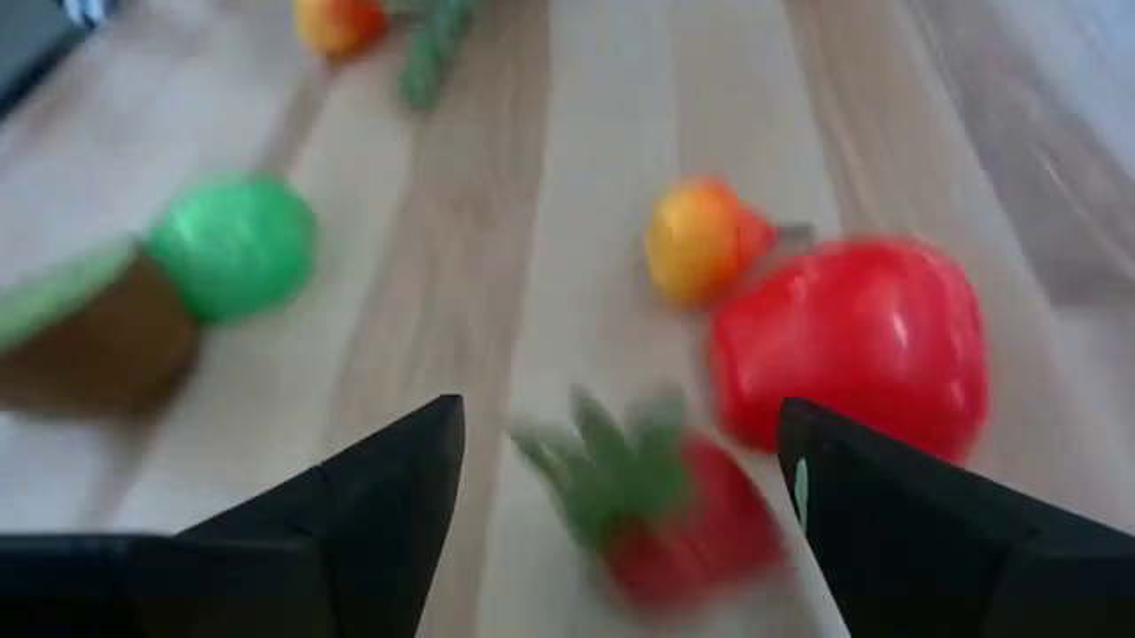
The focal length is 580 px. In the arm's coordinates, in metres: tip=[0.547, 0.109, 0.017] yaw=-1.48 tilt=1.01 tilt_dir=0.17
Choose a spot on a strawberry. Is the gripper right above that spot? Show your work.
Strawberry: at (683, 521)
Where the gripper would land: (627, 450)
Offset right in the image ≈ 0.010 m
Offset up in the image ≈ -0.015 m
Image right, in the arm's axes = (cos(yaw), sin(yaw)) = (cos(-1.48), sin(-1.48)) = (0.091, -0.996)
Image up, in the arm's axes = (-sin(yaw), cos(yaw)) = (0.996, 0.091)
Move = offset right × image right + offset up × image up = 0.010 × (0.091, -0.996) + (-0.015) × (0.996, 0.091) = (-0.014, -0.011) m
Goal = tip + move = (0.547, 0.109) + (-0.014, -0.011) = (0.533, 0.098) m
Length of the move = √((-0.014)² + (-0.011)²) = 0.018 m
Lined up (within 0.02 m)? 0.018 < 0.02, so yes
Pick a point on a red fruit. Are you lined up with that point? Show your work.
Red fruit: at (852, 346)
Where the gripper would land: (627, 450)
Offset right in the image ≈ 0.046 m
Offset up in the image ≈ 0.014 m
Image right, in the arm's axes = (cos(yaw), sin(yaw)) = (cos(-1.48), sin(-1.48)) = (0.091, -0.996)
Image up, in the arm's axes = (-sin(yaw), cos(yaw)) = (0.996, 0.091)
Move = offset right × image right + offset up × image up = 0.046 × (0.091, -0.996) + 0.014 × (0.996, 0.091) = (0.018, -0.045) m
Goal = tip + move = (0.547, 0.109) + (0.018, -0.045) = (0.565, 0.064) m
Length of the move = √(0.018² + (-0.045)²) = 0.048 m
Lined up (within 0.02 m)? 0.048 ≥ 0.02, so no
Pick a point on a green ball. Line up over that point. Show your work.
Green ball: at (233, 243)
Where the gripper would land: (627, 450)
Offset right in the image ≈ -0.105 m
Offset up in the image ≈ 0.062 m
Image right, in the arm's axes = (cos(yaw), sin(yaw)) = (cos(-1.48), sin(-1.48)) = (0.091, -0.996)
Image up, in the arm's axes = (-sin(yaw), cos(yaw)) = (0.996, 0.091)
Move = offset right × image right + offset up × image up = -0.105 × (0.091, -0.996) + 0.062 × (0.996, 0.091) = (0.052, 0.110) m
Goal = tip + move = (0.547, 0.109) + (0.052, 0.110) = (0.599, 0.219) m
Length of the move = √(0.052² + 0.110²) = 0.122 m
Lined up before moving (within 0.02 m)? 0.122 ≥ 0.02, so no
